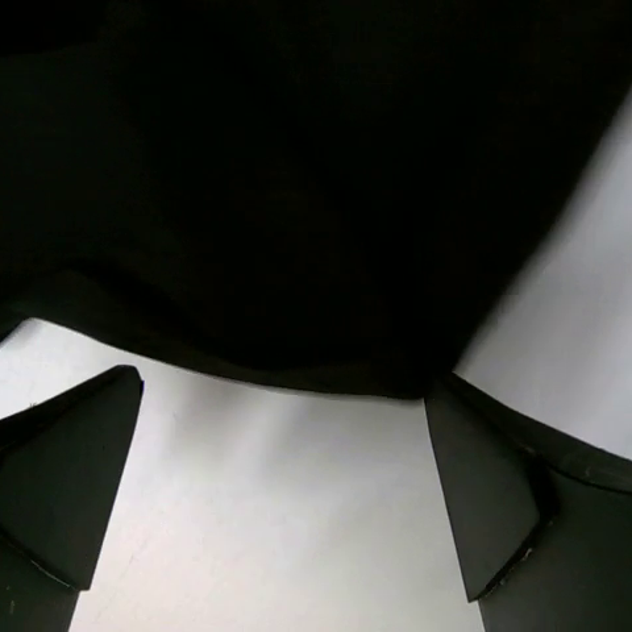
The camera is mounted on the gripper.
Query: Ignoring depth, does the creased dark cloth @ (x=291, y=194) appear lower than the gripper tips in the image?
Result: no
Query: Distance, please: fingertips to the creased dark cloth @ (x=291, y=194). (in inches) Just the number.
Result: 2
